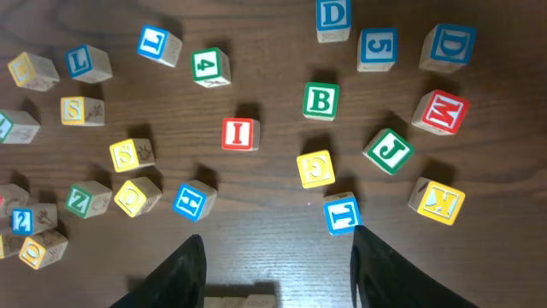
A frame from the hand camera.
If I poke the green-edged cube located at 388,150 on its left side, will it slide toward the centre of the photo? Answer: no
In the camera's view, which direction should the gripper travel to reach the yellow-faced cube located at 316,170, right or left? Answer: right
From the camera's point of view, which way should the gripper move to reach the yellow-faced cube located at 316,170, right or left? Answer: right
